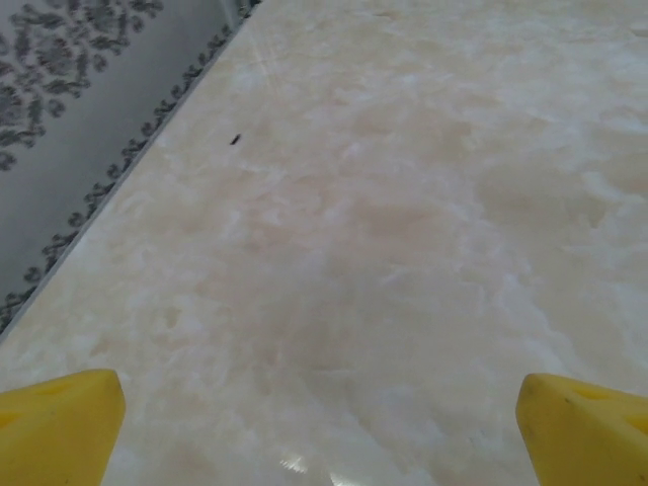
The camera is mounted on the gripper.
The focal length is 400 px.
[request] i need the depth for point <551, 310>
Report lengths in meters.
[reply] 0.203
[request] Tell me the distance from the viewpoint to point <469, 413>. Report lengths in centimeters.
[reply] 18.7
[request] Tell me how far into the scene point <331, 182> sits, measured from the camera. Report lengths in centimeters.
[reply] 27.8
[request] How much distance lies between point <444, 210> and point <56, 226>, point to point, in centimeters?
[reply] 31.4
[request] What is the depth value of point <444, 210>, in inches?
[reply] 9.8
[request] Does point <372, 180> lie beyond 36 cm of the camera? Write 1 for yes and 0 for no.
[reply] 0
